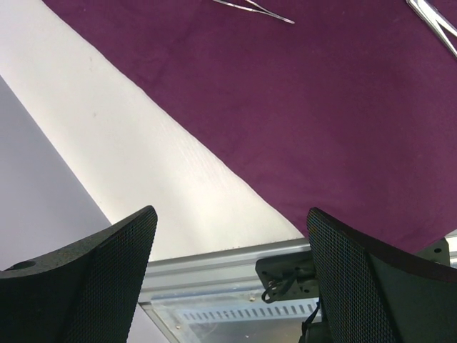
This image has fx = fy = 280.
How far to the side of the end effector does the tweezers at column 270, row 13 lie (cm)? No need to be exact.

Just about 3 centimeters to the right.

i need the depth for the tweezers at column 270, row 13
In cm, please. No need to be exact.

20 centimeters, roughly.

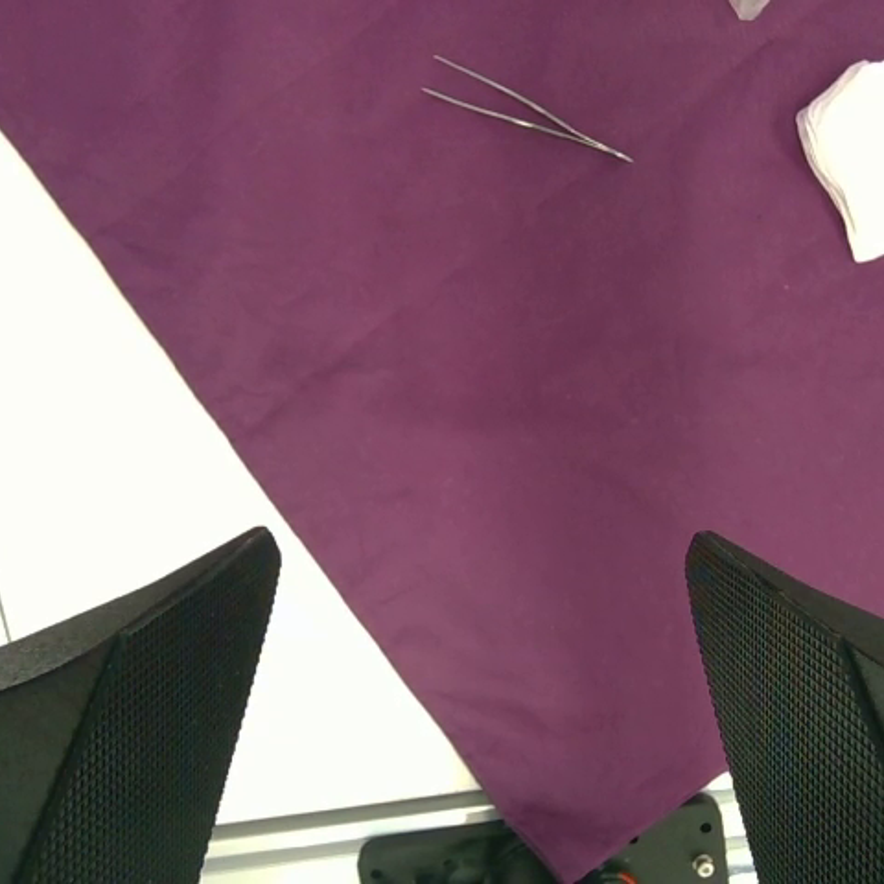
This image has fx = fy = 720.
How far to the side of the end effector does the purple cloth at column 505, row 358 lie (cm)? No need to be exact.

Just about 1 centimeter to the right.

i need the depth for the purple cloth at column 505, row 358
In cm, please. No need to be exact.

35 centimeters, roughly.

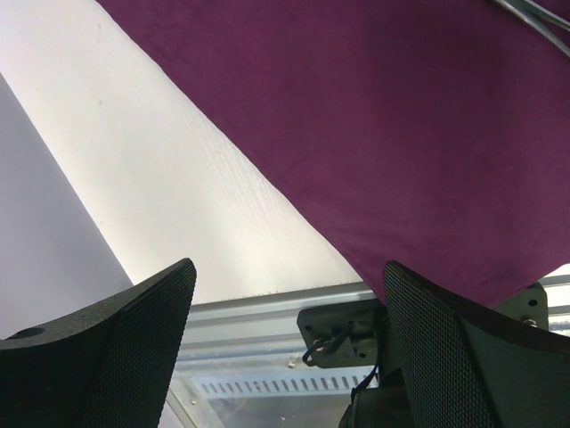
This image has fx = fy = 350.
How far to the side of the end effector does the tweezers at column 527, row 13 lie (cm)? No need to be exact.

Just about 13 centimeters to the right.

i need the depth for the tweezers at column 527, row 13
In cm, please. No need to be exact.

19 centimeters, roughly.

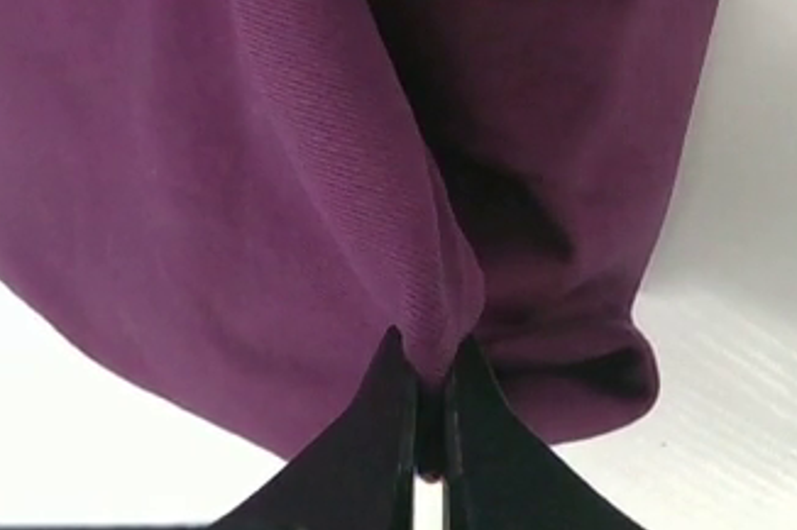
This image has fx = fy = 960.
i need the depth for the purple cloth at column 372, row 184
In cm, please. No need to be exact.

13 centimeters, roughly.

